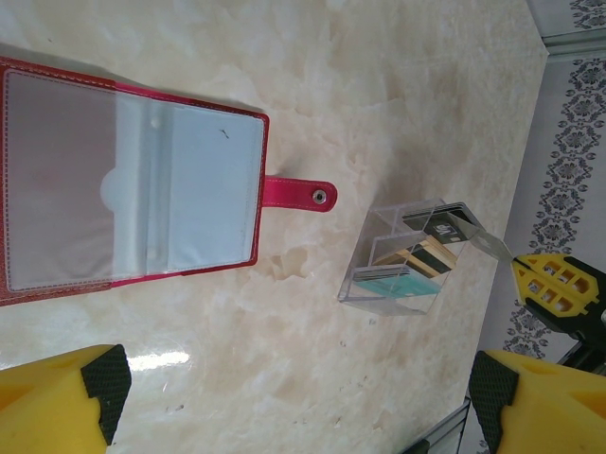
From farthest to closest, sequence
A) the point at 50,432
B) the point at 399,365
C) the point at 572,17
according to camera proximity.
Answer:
the point at 572,17 → the point at 399,365 → the point at 50,432

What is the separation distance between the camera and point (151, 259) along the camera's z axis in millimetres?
204

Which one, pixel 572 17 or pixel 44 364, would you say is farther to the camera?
pixel 572 17

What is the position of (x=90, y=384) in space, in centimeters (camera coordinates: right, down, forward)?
(-4.4, 3.3, 7.9)

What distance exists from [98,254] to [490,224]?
2.081 feet

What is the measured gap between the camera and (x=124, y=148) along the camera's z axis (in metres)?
0.182

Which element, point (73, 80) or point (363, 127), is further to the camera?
point (363, 127)

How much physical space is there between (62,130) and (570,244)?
80.2cm

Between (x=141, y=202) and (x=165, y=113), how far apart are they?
4.8 centimetres

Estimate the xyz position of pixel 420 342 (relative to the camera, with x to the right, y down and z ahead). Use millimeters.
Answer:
(175, 159, 523)

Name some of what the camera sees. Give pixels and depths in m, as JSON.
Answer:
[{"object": "open red card holder", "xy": [132, 190], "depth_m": 0.189}, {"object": "tabletop", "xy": [425, 95], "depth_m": 0.401}]

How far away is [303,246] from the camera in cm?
30.5

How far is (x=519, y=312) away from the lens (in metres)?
0.717

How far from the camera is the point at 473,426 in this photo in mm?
763

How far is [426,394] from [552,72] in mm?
663

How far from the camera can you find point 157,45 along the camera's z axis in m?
0.193

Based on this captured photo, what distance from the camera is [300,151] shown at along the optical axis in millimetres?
282

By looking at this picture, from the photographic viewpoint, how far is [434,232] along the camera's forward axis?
14.25 inches
